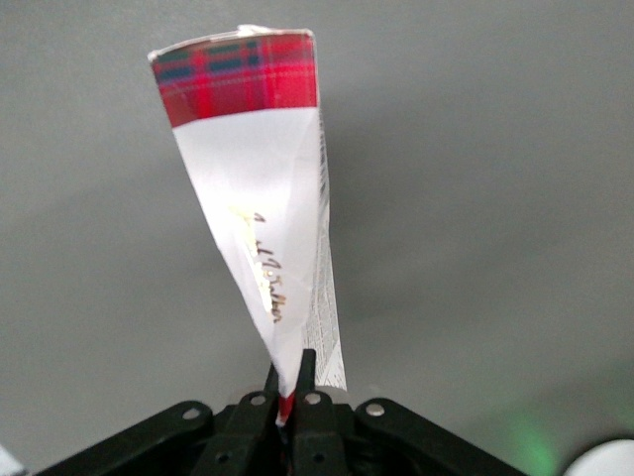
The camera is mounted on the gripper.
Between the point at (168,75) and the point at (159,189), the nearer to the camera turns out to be the point at (168,75).
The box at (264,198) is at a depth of 0.12 m.
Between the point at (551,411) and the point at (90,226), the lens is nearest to the point at (90,226).
